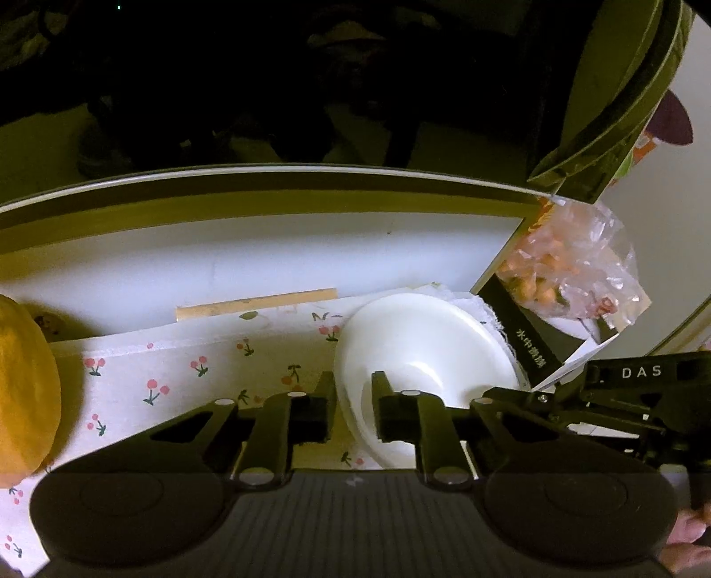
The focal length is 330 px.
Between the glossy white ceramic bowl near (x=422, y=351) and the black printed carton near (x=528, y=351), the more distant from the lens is the black printed carton.
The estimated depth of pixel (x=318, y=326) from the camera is 208 millimetres.
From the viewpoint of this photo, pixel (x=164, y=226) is 150 millimetres away.
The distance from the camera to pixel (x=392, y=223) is 216 millimetres.
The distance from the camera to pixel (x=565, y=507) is 42 millimetres.
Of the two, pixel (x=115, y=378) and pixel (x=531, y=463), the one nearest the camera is pixel (x=531, y=463).
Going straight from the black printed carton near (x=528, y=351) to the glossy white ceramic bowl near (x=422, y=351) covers 291 millimetres.
